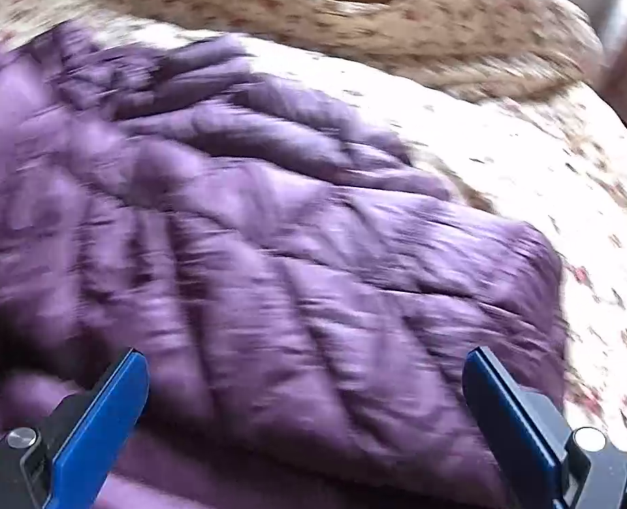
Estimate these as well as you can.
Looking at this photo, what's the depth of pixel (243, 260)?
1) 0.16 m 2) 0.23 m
1
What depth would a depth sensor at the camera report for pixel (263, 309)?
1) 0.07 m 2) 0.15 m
2
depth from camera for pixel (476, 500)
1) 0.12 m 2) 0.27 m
1
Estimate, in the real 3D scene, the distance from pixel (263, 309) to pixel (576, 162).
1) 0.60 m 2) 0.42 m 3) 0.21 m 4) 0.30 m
1
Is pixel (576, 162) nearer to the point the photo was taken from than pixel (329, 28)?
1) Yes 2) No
1
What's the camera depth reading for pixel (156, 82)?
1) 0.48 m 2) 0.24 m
2
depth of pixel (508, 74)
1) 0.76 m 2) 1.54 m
1
